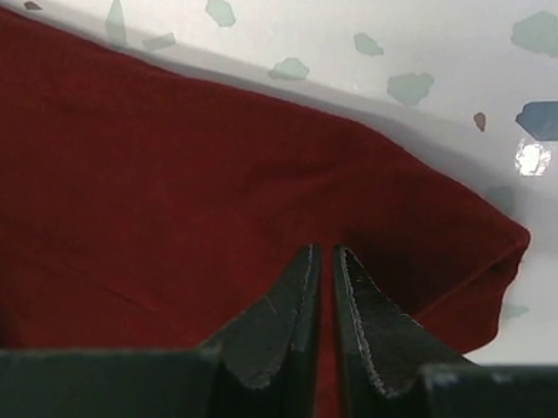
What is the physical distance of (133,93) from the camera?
0.542ft

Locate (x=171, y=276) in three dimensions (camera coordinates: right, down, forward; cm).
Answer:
(-3.6, 2.3, 19.7)

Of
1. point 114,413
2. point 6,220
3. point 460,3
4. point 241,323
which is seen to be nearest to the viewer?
point 114,413

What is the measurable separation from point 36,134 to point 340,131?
10.1cm

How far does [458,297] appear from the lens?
16.1 centimetres

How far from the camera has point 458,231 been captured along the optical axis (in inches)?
5.90

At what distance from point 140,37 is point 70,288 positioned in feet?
0.332

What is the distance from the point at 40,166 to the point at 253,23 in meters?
0.089

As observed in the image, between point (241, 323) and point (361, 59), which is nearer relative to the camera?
point (241, 323)

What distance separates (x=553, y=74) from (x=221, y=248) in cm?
11.0

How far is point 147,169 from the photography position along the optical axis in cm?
18.0

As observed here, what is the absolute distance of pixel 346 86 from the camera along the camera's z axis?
0.151 meters

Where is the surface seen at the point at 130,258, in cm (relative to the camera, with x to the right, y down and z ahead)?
(-5.1, 1.7, 19.9)

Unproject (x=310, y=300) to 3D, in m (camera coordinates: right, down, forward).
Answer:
(0.006, 0.017, 0.106)

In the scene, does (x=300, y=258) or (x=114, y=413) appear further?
(x=300, y=258)

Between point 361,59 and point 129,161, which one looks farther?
point 129,161

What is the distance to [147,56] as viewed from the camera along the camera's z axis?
6.55 inches

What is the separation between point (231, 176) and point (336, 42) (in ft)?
0.164

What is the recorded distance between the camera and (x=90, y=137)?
18.1cm

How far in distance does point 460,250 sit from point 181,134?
0.087m

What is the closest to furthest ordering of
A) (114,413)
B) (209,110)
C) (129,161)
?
(114,413) → (209,110) → (129,161)

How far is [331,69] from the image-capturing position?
0.493ft

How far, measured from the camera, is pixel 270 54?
0.154 m
